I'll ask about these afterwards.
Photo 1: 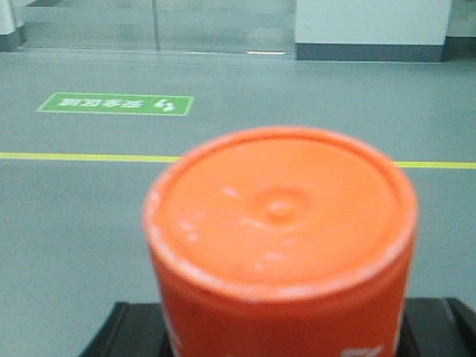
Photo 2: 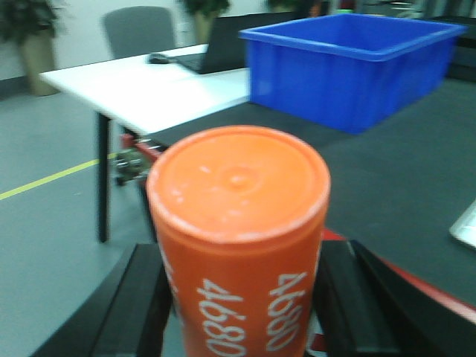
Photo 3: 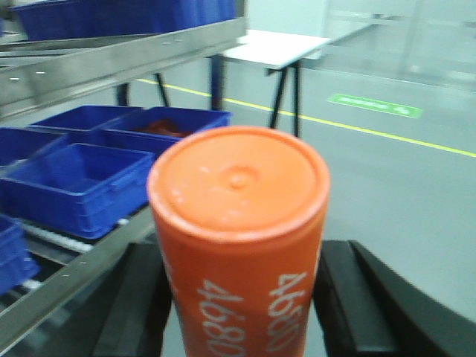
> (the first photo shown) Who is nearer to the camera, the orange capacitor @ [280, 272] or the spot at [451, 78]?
orange capacitor @ [280, 272]
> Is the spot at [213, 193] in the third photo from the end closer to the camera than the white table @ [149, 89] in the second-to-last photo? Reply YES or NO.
YES.
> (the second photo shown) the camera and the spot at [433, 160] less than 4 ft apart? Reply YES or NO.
YES.
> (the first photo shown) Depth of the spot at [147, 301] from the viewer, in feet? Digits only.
5.1
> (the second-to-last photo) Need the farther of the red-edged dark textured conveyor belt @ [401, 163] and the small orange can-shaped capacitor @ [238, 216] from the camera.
red-edged dark textured conveyor belt
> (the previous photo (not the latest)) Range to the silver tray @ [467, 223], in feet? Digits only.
1.8
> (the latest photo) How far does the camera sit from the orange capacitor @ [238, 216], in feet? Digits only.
0.3
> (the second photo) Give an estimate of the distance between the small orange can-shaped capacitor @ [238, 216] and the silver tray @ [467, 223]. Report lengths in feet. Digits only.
1.9
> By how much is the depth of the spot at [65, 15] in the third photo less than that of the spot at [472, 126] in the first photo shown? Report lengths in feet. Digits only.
4.0
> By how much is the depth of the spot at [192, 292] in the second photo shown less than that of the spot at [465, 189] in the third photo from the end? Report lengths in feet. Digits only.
6.7
